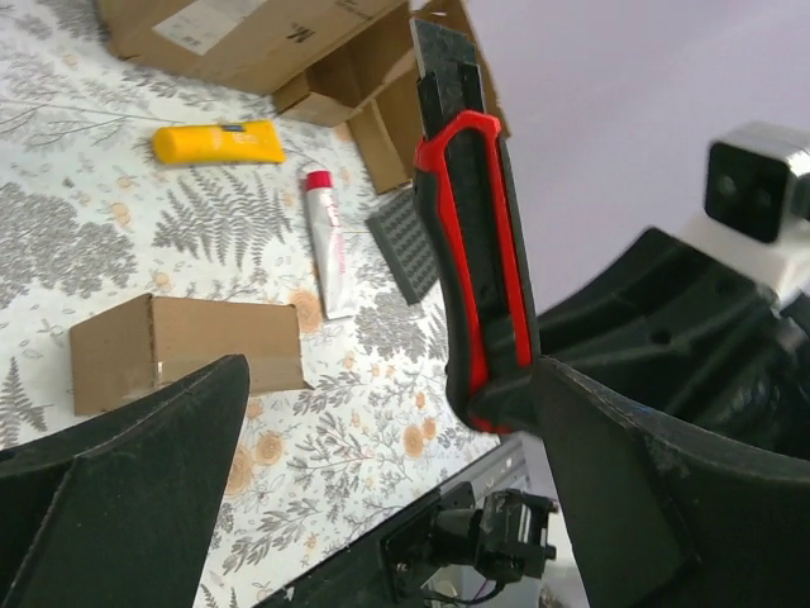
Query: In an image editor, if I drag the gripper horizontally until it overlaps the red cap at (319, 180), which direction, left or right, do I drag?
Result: Left
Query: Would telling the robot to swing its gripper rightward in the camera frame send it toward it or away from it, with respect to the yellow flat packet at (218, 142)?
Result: Away from it
